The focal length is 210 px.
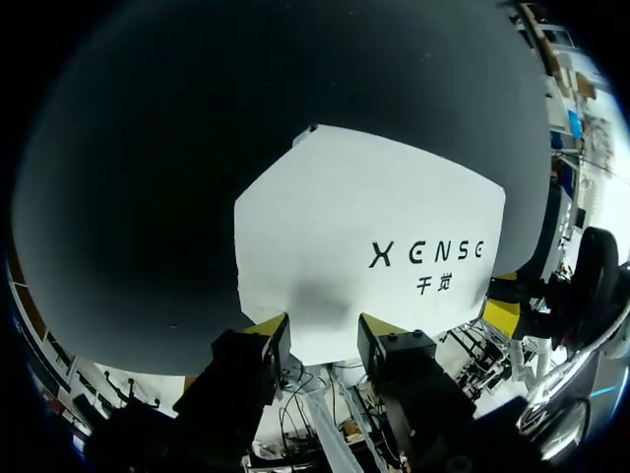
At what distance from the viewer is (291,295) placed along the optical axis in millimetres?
111

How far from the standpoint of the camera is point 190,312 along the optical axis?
0.139m

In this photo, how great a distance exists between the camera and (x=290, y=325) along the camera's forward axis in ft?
0.381

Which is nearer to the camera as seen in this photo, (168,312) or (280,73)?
(280,73)

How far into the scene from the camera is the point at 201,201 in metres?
0.115

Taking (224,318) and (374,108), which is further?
(224,318)

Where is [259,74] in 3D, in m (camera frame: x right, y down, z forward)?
(-0.041, -0.108, 0.095)

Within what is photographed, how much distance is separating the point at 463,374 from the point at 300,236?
5.218 m

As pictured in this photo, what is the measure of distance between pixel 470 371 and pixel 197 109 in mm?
5240

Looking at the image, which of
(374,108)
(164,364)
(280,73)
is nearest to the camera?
(280,73)

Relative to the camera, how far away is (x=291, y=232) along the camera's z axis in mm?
103

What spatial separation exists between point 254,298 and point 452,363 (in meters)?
3.824

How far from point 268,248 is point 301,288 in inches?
1.10

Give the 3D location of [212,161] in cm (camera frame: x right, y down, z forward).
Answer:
(-7.0, -5.1, 10.8)

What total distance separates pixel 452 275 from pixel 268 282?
141mm

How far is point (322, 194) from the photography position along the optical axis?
10.0 centimetres

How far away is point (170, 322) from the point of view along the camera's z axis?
137 millimetres

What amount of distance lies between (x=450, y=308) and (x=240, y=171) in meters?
0.203

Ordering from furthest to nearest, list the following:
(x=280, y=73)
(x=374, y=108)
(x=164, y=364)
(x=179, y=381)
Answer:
(x=179, y=381) > (x=164, y=364) > (x=374, y=108) > (x=280, y=73)

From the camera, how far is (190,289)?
0.133 meters

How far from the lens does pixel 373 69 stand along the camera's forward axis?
11.2 centimetres

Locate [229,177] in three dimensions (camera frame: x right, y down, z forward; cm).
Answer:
(-5.9, -4.1, 11.6)

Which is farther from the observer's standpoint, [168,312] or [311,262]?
[168,312]
